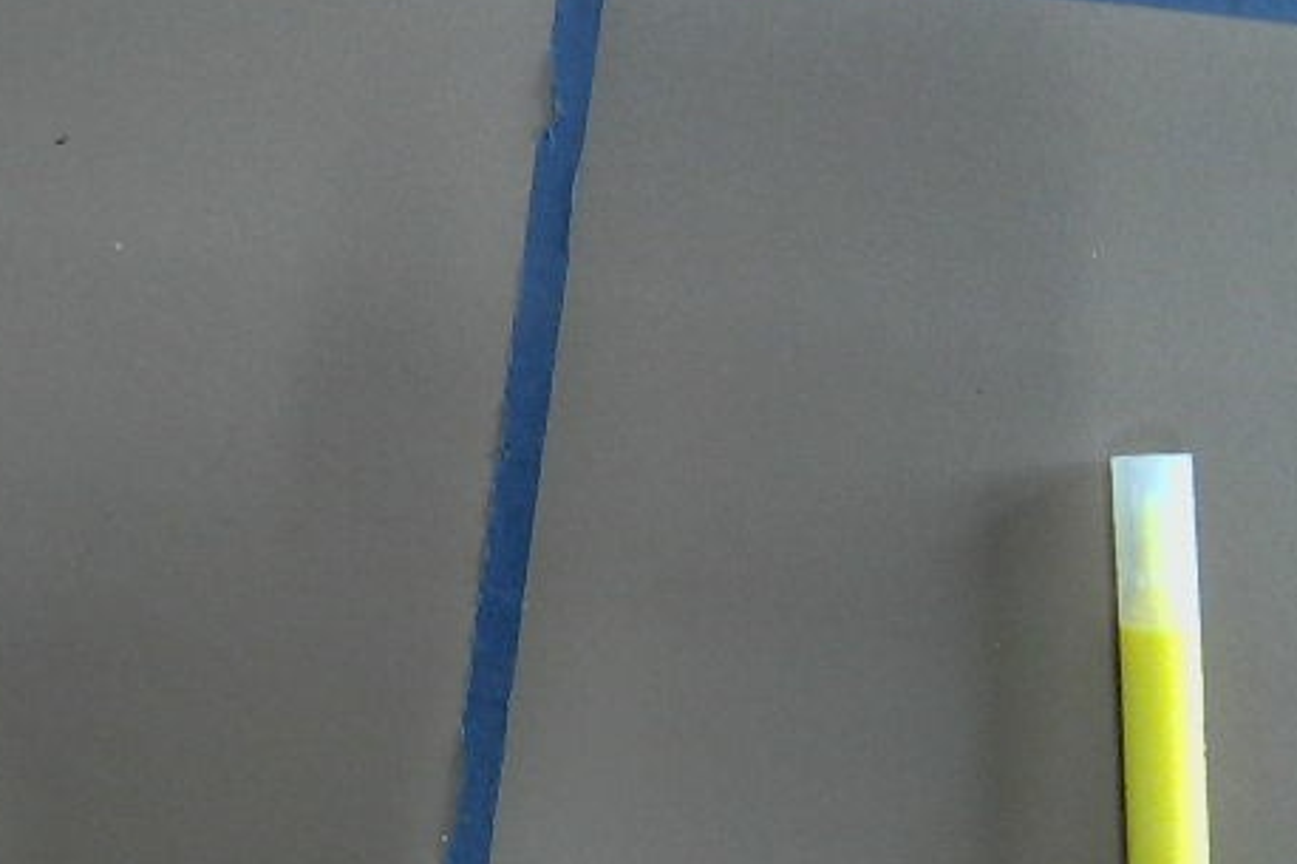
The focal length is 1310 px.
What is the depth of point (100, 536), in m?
0.291
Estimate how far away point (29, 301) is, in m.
0.291
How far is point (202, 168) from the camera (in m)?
0.289
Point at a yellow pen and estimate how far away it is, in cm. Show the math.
Position in the image: (1153, 488)
Endpoints: (1126, 777), (1205, 774)
Span in the image = √((1205 - 1126)² + (777 - 774)²) = 79 px
Real span ≈ 1.6 cm
Distance = focal length × real span / span in the image = 1310 × 1.6 / 79 = 26.5 cm
